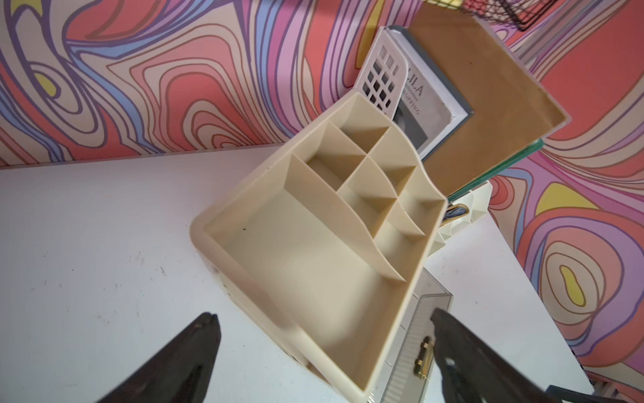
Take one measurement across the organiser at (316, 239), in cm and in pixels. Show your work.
Actual size: about 15.8 cm
Opposite edges: (269, 157), (401, 317)
Size in the image = sqrt((401 - 269)^2 + (317 - 157)^2) = 207 px
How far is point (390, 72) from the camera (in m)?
0.35
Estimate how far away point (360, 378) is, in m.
0.16
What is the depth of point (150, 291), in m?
0.34
